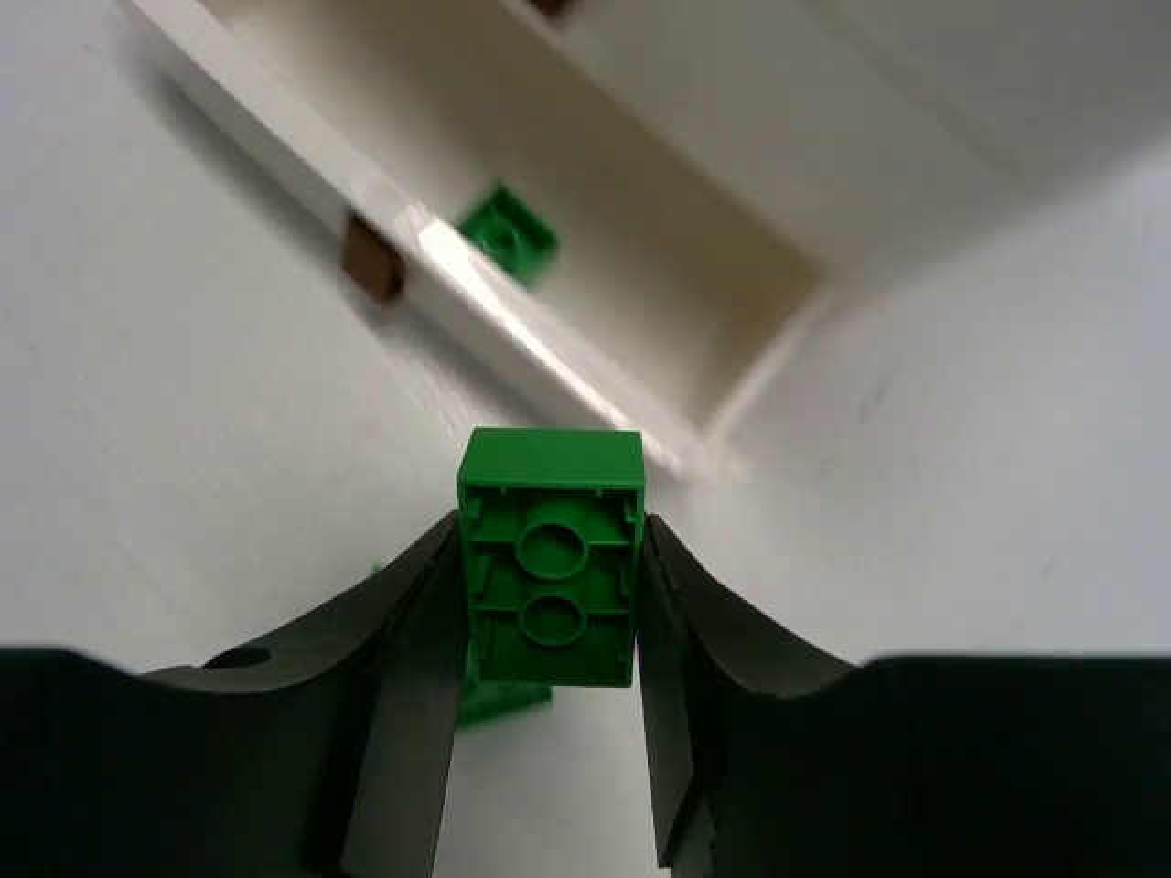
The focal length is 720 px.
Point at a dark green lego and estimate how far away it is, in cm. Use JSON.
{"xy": [555, 556], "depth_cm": 12.7}
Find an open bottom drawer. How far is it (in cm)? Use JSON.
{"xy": [551, 375], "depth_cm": 21.2}
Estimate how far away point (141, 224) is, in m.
0.267
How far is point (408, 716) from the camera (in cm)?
8.8
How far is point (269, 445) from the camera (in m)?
0.267
